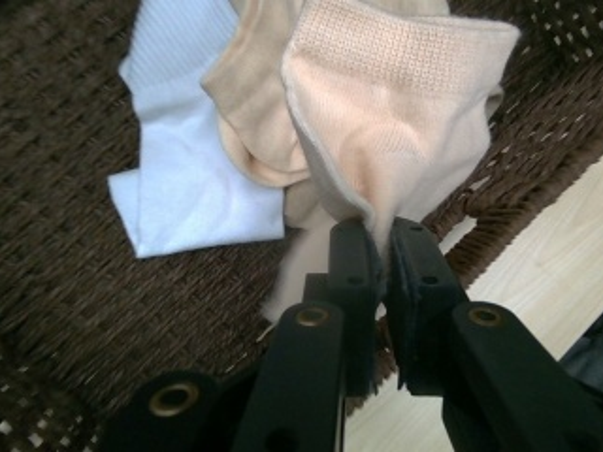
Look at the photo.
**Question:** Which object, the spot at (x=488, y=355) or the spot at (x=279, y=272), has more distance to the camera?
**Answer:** The spot at (x=279, y=272)

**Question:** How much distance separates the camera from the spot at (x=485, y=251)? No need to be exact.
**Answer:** 0.16m

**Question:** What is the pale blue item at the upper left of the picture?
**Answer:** A sock

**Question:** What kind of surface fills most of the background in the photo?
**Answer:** Dark brown woven wicker

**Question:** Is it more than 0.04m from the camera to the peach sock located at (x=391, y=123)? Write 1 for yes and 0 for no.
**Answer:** 1

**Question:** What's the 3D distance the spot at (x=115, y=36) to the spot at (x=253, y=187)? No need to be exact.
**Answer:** 0.11m

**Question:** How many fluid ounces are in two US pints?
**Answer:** 32 fluid ounces

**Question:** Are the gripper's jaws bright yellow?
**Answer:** No, the gripper's jaws are black.

